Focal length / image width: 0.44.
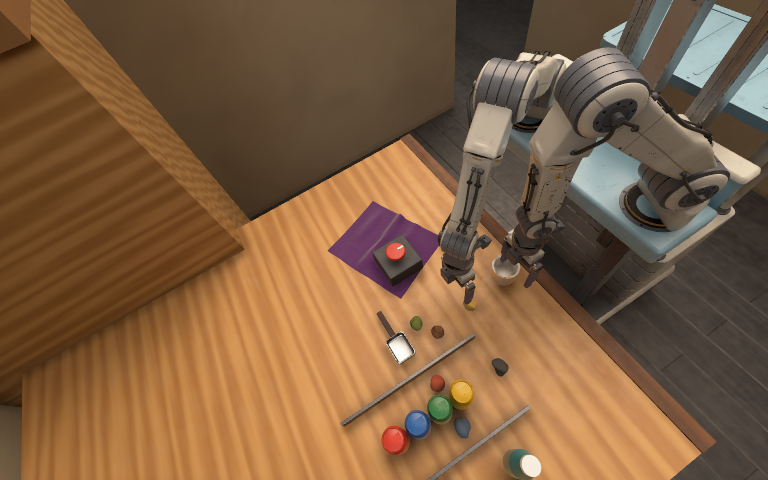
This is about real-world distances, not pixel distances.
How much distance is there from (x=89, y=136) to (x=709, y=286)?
2.388m

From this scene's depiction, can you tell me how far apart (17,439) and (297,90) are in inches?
68.91

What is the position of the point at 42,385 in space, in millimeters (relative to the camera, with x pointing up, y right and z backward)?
(-434, -1019, -1055)

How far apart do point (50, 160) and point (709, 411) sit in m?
2.287

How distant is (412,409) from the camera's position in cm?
87.2

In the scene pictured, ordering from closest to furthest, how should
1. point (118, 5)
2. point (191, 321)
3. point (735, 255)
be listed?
point (191, 321) < point (118, 5) < point (735, 255)

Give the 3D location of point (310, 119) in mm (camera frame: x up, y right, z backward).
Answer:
(691, -422, -2029)

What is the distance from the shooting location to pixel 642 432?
2.558 feet

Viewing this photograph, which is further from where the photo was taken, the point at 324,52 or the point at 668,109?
the point at 324,52

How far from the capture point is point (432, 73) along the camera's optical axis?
2.251 m

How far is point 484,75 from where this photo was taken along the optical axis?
565mm

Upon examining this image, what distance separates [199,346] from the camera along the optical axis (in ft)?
3.423

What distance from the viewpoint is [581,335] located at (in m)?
0.901

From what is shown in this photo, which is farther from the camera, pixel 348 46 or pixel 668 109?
pixel 348 46

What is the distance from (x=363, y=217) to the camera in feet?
3.912

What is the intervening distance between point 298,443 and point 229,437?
18.6cm

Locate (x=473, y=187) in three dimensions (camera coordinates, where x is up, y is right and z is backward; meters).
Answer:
(0.094, 0.161, -0.635)

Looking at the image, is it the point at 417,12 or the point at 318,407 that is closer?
the point at 318,407

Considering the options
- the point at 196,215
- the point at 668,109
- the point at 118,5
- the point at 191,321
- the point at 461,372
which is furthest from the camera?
the point at 118,5

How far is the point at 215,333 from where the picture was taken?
105.7cm

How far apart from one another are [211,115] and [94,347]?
113.4cm

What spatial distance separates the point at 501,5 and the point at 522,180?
6.595 ft

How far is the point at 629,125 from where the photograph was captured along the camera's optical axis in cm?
46.2
